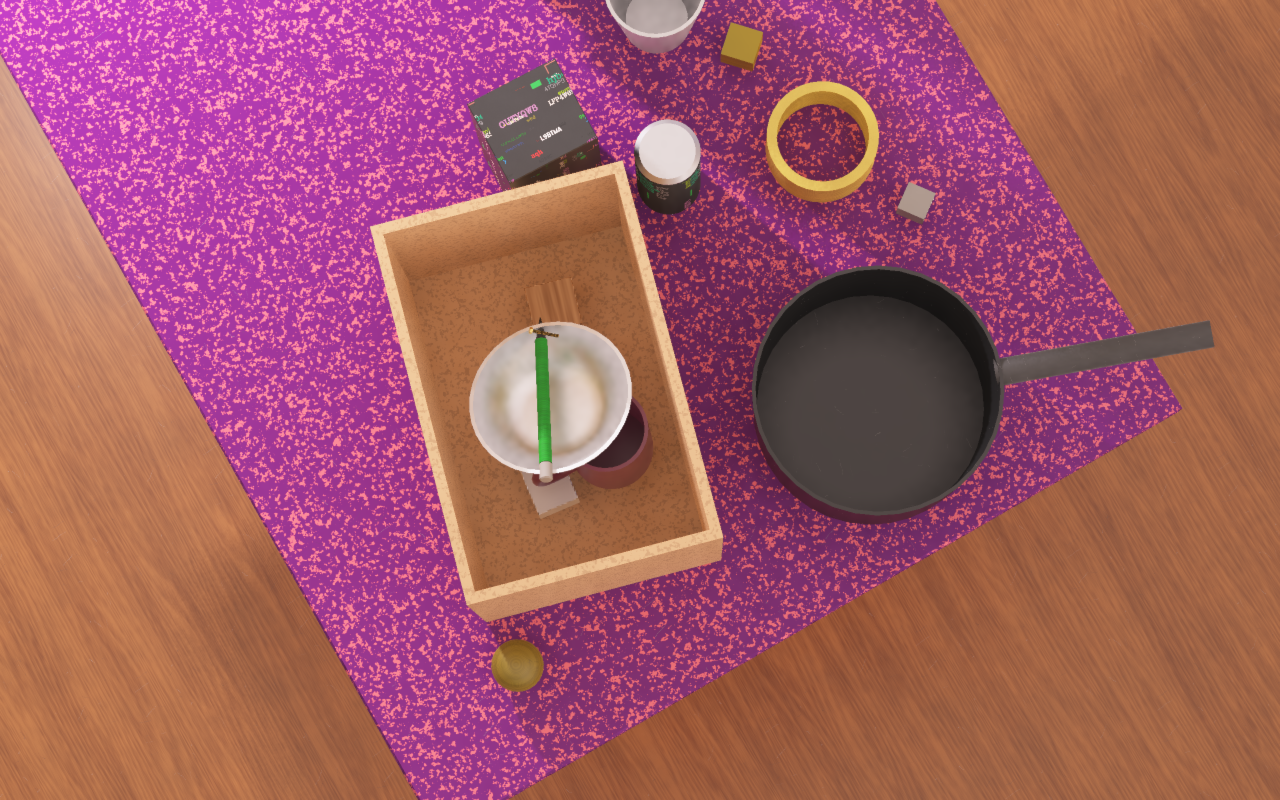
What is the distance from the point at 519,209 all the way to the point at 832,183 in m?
0.286

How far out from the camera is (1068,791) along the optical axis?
3.280 meters

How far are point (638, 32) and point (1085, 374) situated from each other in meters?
0.467

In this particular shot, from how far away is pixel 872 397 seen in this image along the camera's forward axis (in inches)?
101.43

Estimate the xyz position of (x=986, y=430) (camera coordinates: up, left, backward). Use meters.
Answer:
(-0.025, -0.281, -2.525)

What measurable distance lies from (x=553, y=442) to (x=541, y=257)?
0.204 metres

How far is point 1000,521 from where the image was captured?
10.885 feet

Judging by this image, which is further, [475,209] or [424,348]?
[424,348]

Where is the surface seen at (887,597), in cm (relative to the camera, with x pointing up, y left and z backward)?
(-21.0, -26.3, -331.0)

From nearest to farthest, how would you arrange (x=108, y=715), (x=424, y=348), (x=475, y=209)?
1. (x=475, y=209)
2. (x=424, y=348)
3. (x=108, y=715)

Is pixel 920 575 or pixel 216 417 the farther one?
pixel 920 575

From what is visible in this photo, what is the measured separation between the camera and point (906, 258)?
2.595m

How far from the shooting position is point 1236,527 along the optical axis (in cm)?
331.2

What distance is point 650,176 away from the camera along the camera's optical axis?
8.115ft

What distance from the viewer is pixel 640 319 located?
2589 mm

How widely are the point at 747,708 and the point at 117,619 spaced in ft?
2.227

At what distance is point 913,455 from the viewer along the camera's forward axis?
8.430 ft
